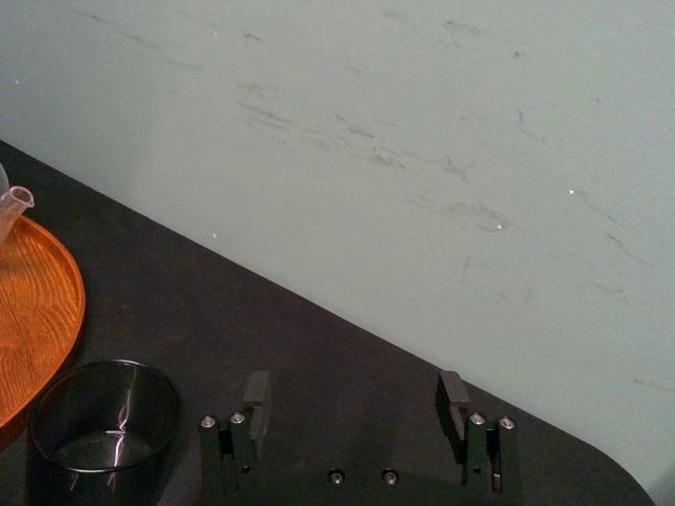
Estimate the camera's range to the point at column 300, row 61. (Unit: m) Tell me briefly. 0.380 metres from the camera.
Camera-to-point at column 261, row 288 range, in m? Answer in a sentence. The camera is 0.438 metres from the point at column 261, row 288.
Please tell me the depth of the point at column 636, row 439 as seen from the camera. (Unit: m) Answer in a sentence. I'd estimate 0.409 metres.
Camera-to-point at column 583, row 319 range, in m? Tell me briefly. Around 0.384 metres.
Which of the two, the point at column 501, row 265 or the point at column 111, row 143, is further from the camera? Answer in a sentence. The point at column 111, row 143 is the more distant one.
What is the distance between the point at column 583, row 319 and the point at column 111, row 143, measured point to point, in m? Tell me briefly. Around 0.531 metres.
